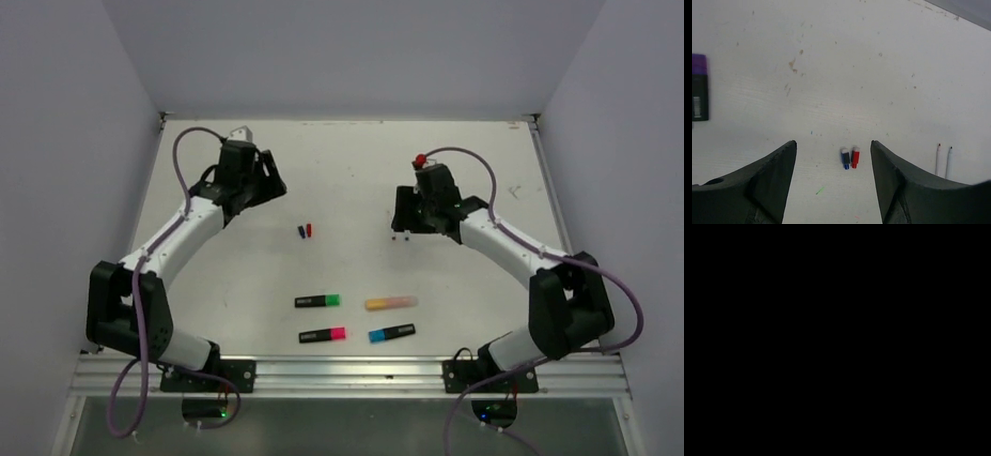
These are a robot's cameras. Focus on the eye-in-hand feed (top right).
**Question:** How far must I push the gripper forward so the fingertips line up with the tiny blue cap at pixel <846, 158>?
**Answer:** 8.7 centimeters.

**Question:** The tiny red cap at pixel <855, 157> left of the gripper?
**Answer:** No.

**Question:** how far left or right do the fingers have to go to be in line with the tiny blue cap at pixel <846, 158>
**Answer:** 1.1 centimeters to the right.

